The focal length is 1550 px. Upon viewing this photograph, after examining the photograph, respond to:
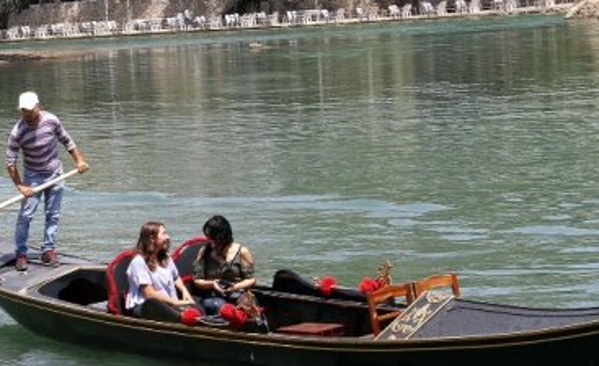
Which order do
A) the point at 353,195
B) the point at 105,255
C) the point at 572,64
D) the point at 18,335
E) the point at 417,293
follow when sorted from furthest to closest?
1. the point at 572,64
2. the point at 353,195
3. the point at 105,255
4. the point at 18,335
5. the point at 417,293

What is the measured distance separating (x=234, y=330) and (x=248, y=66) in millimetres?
42666

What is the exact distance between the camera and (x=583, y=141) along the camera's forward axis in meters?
26.3

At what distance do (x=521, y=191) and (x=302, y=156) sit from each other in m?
6.09

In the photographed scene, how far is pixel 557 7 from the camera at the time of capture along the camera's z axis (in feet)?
260

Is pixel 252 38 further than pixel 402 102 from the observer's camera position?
Yes

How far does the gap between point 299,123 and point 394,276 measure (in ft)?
54.0

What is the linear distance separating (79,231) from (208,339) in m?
8.26

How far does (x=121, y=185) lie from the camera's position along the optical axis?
23.9m

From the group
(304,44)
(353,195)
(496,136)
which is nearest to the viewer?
(353,195)

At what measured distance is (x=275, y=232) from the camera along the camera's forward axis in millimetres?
18995

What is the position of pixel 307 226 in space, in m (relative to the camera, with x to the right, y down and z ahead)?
(0.10, 0.54, 19.37)

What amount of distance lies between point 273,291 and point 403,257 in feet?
15.1

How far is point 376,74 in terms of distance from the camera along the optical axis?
151ft

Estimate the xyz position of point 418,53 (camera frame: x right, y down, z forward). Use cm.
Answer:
(420, -459, 5533)

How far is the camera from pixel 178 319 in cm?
1229

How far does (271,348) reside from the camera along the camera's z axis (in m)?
11.7

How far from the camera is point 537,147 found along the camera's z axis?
25838mm

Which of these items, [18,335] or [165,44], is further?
[165,44]

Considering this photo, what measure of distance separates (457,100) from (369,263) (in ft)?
63.8

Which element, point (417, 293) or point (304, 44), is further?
point (304, 44)

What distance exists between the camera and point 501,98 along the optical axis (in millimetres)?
35421

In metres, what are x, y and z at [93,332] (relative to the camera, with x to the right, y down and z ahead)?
(-1.74, 1.27, 13.06)
